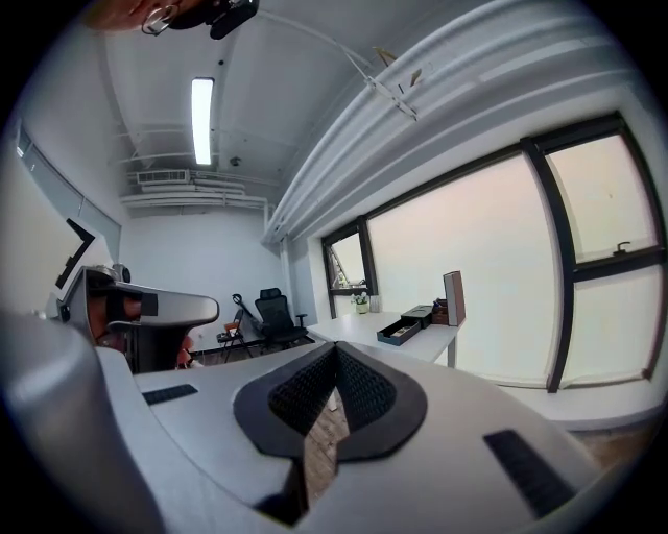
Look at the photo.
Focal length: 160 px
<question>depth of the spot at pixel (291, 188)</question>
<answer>Approximately 138.5 centimetres.</answer>
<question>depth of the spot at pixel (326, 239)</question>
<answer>Approximately 244.2 centimetres.</answer>
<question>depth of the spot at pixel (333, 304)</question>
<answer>Approximately 244.4 centimetres.</answer>
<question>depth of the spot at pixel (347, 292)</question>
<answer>Approximately 215.4 centimetres.</answer>
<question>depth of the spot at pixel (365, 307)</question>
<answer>Approximately 131.1 centimetres.</answer>
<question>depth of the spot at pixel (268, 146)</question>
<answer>Approximately 203.0 centimetres.</answer>
